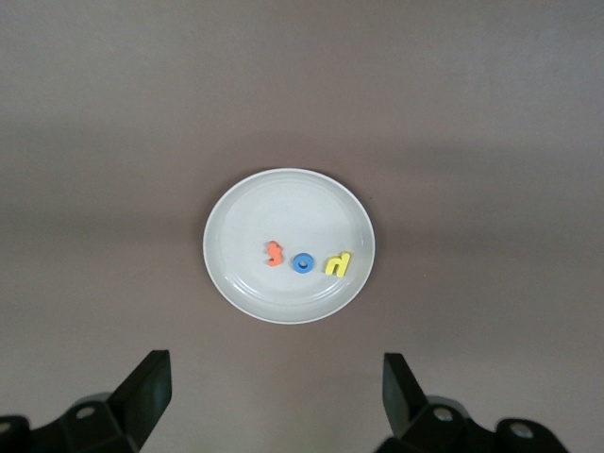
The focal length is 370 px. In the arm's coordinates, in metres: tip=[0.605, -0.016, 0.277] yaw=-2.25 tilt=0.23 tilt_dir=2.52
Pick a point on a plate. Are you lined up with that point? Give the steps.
Plate: at (296, 217)
Where the gripper would land: (288, 198)
Gap right in the picture ≈ 0.009 m
Gap up in the picture ≈ -0.022 m
Picture right, in the arm's axes = (cos(yaw), sin(yaw)) = (cos(-2.25), sin(-2.25)) = (-0.628, -0.778)
Picture up, in the arm's axes = (-sin(yaw), cos(yaw)) = (0.778, -0.628)
Move = gap right * picture right + gap up * picture up = 0.009 * (-0.628, -0.778) + (-0.022) * (0.778, -0.628) = (-0.023, 0.007) m
New position = tip + move = (0.605, -0.016) + (-0.023, 0.007) = (0.582, -0.009) m
Distance to move = sqrt((-0.023)^2 + 0.007^2) = 0.024 m
Lined up (within 0.02 m)? 0.024 >= 0.02, so no
